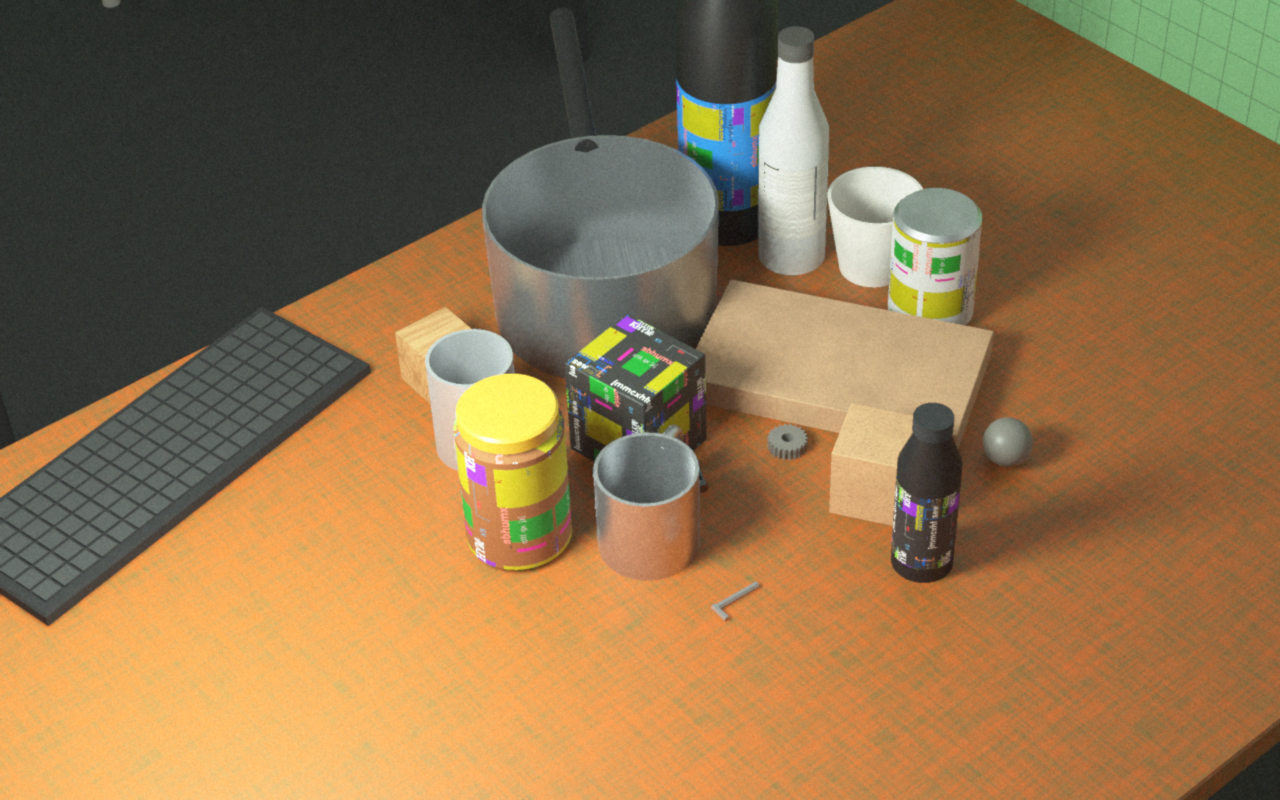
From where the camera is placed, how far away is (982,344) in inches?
71.92

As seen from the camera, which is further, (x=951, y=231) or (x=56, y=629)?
(x=951, y=231)

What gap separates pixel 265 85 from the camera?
3318 millimetres

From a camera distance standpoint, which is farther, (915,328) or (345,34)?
(345,34)

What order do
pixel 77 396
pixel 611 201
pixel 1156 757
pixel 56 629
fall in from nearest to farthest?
pixel 1156 757 < pixel 56 629 < pixel 611 201 < pixel 77 396

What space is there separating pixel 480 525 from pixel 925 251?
447 millimetres

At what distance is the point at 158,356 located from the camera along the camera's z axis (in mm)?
2859

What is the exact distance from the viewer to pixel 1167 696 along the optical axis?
62.04 inches

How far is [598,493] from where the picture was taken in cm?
164.5

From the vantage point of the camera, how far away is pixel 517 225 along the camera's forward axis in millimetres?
1925

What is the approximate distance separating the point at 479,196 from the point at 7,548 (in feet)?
4.84

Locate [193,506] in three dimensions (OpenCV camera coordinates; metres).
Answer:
(-0.357, 0.085, 1.740)

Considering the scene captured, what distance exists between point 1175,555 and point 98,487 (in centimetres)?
85.1

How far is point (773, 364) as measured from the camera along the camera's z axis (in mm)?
1816

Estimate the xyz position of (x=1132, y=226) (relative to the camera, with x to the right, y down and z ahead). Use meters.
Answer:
(0.448, -0.158, 1.980)

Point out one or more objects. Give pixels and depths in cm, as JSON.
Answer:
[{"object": "gear", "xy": [787, 442], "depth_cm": 176.9}, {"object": "hex key", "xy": [731, 599], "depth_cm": 165.3}]

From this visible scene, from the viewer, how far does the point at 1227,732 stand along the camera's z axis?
155.0cm

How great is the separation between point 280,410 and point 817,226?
49.5 cm
